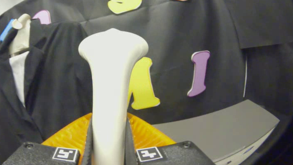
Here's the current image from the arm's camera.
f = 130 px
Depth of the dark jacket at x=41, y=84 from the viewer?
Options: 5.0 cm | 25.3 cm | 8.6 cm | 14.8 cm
25.3 cm

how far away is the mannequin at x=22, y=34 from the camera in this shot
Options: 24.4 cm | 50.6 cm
24.4 cm

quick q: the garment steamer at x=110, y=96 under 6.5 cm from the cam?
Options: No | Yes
No

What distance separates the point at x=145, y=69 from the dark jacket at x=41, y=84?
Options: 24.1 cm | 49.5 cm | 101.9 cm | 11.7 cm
49.5 cm

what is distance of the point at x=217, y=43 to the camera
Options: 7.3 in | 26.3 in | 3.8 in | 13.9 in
26.3 in

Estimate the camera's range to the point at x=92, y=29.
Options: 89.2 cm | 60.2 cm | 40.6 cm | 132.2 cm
60.2 cm

